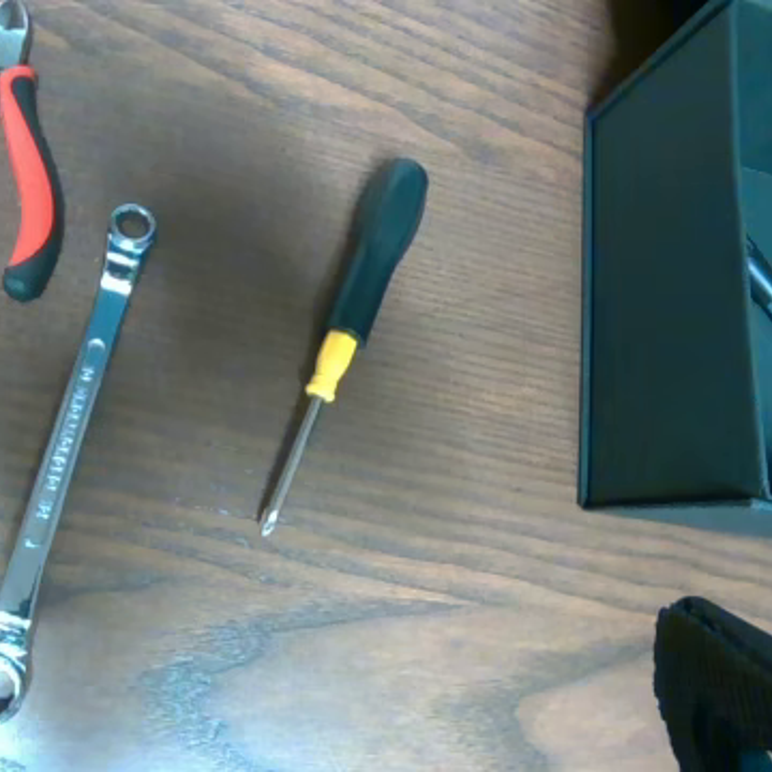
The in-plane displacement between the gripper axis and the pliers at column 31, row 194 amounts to 94mm to the left and 29mm up.
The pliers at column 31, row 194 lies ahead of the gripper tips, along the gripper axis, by 162mm.
